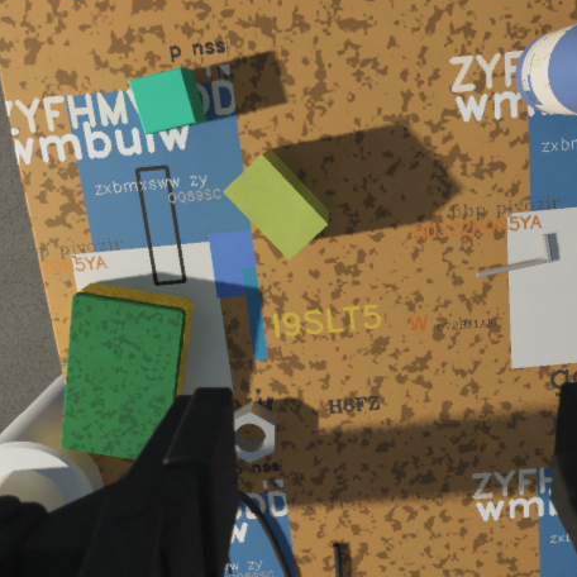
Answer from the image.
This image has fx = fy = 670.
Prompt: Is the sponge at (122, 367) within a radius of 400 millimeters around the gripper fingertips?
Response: Yes.

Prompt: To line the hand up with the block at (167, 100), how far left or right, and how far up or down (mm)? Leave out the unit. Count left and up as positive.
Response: [103, 46]

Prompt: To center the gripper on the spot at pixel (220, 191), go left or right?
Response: left

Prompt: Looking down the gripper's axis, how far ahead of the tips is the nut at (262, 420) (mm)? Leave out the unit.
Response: 293

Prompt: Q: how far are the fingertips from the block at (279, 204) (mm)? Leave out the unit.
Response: 271

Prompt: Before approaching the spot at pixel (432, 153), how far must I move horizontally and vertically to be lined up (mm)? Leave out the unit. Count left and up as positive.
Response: [-50, 13]

